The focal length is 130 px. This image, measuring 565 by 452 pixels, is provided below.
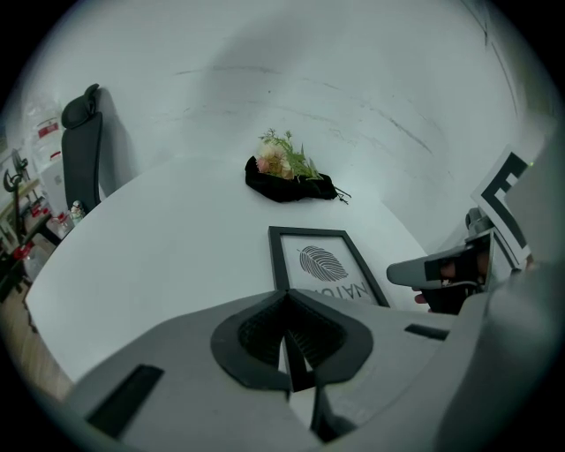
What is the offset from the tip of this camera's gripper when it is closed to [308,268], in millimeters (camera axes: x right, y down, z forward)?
(26, 6, 64)

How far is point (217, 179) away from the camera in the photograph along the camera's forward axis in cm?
32.0

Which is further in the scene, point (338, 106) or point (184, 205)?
point (338, 106)

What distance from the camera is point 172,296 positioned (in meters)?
0.11

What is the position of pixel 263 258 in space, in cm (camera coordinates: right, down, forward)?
(-2.8, 4.7, 18.6)

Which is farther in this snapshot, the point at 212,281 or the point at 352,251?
the point at 352,251

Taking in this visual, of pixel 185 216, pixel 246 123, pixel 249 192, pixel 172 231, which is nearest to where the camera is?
pixel 172 231

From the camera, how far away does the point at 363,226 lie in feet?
1.05

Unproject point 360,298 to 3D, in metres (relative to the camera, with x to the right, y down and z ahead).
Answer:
(0.105, 0.101, 0.154)

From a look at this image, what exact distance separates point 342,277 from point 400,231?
36.4 centimetres

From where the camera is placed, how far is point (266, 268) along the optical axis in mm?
174

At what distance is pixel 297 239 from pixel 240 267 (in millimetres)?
96

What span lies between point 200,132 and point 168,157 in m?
0.18

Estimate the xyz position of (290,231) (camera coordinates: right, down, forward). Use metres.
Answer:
(0.011, 0.011, 0.216)

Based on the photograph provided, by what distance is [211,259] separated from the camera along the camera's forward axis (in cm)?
16.3

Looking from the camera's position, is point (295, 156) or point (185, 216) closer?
point (185, 216)

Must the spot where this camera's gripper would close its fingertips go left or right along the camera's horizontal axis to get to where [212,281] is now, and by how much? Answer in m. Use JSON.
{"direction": "left", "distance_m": 0.093}

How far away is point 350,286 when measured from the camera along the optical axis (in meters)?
0.17

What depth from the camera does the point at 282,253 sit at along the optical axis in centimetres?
18.0

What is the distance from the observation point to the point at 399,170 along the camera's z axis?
433 millimetres

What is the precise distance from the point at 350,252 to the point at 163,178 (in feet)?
1.55

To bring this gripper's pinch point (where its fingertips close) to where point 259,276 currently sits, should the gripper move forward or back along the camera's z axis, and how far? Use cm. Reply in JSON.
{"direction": "forward", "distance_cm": 5.4}

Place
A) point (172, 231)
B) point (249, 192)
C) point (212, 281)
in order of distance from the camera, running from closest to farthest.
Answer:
point (212, 281)
point (172, 231)
point (249, 192)

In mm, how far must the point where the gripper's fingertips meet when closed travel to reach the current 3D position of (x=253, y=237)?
120

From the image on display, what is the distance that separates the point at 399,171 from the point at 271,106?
0.55m

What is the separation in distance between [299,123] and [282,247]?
1.281 feet

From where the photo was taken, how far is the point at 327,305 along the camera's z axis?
0.08m
